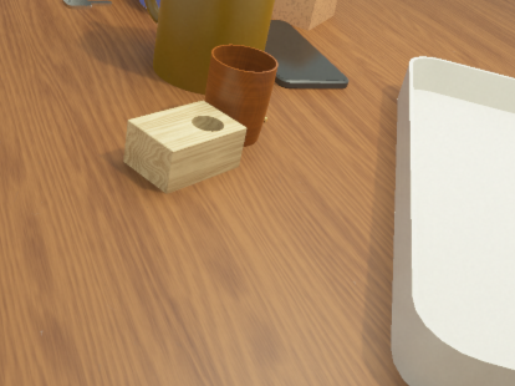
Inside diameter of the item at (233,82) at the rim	4.4 centimeters
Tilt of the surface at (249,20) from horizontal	90°
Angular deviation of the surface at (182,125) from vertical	90°
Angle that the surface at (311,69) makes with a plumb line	90°
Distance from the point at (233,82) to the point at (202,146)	5.8 centimeters
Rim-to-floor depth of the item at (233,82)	5.6 centimeters
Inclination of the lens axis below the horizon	32°
